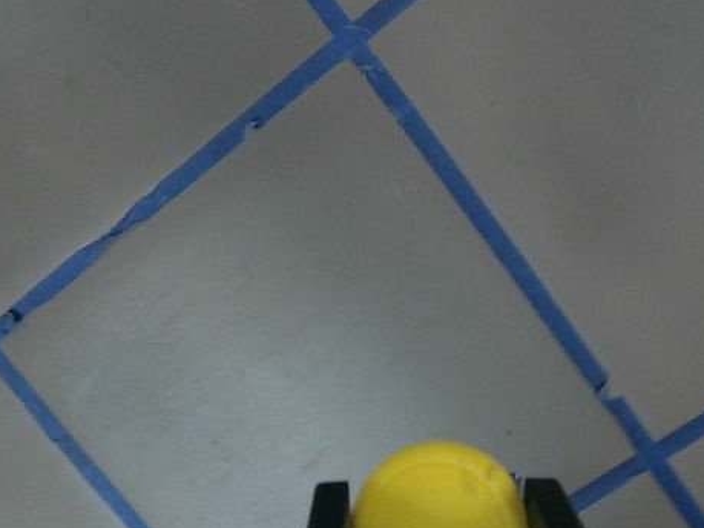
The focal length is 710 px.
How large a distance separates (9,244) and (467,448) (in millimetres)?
284

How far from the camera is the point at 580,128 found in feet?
1.007

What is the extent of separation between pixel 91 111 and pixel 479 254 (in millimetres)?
192

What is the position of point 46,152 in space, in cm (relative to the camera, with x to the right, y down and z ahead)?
(-14.5, -5.3, 34.5)

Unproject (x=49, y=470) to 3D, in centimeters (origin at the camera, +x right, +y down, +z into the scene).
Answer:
(-15.9, 10.9, 38.2)

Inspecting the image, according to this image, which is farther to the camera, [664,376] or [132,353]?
[132,353]

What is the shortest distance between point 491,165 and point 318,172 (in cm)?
7.9

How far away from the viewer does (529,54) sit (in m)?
0.303

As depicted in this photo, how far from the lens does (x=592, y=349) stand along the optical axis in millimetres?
327

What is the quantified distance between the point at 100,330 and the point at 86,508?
10.1 centimetres

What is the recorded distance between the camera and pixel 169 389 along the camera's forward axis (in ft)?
1.189

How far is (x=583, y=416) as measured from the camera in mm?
335

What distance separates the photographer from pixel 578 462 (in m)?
0.340

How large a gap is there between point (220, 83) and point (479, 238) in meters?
0.138

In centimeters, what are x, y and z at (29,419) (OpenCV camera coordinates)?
(-16.7, 8.1, 37.7)

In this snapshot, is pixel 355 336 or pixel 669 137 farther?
pixel 355 336

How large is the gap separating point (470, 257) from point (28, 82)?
22.1 cm

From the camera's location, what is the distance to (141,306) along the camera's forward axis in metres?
0.355

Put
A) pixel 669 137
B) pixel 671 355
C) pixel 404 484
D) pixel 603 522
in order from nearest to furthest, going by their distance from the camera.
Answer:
pixel 404 484, pixel 669 137, pixel 671 355, pixel 603 522

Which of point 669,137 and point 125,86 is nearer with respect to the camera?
point 669,137

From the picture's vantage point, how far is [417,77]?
0.312 m

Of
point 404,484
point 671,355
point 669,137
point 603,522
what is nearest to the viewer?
point 404,484

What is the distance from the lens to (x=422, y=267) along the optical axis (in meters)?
0.330
